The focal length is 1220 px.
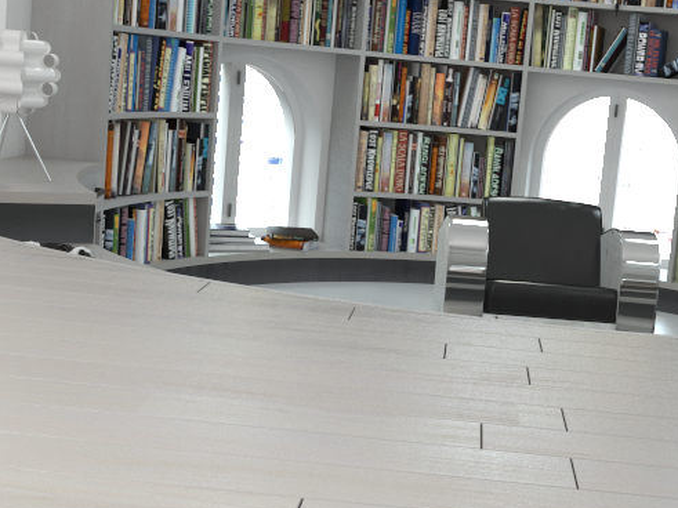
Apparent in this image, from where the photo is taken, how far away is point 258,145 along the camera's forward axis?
26981mm

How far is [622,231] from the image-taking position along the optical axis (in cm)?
473

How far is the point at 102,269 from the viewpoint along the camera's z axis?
2860 mm

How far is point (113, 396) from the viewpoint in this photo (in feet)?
6.08

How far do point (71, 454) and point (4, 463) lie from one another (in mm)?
83

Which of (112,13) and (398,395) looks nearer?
(398,395)

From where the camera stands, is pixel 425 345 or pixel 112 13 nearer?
pixel 425 345

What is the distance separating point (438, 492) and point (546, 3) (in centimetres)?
556

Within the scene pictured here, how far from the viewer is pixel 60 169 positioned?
4.92m

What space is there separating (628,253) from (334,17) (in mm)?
2637

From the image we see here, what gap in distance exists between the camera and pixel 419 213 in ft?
22.7

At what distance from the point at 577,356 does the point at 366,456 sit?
81cm

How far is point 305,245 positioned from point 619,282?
2.44 metres

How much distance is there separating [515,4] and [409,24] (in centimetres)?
70

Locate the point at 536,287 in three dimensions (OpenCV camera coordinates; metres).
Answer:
(0.75, 0.13, 4.64)

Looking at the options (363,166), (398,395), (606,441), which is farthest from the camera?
(363,166)

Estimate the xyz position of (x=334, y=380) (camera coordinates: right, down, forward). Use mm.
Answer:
(-6, 209, 2038)

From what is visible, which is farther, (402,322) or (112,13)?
(112,13)

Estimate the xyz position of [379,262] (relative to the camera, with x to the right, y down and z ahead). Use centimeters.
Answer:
(23, 5, 690)

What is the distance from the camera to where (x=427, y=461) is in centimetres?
165

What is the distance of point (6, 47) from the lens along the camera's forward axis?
432 centimetres

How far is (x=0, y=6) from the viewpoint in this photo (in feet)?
16.5

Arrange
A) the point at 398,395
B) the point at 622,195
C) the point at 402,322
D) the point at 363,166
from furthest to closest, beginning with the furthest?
the point at 622,195 > the point at 363,166 > the point at 402,322 > the point at 398,395
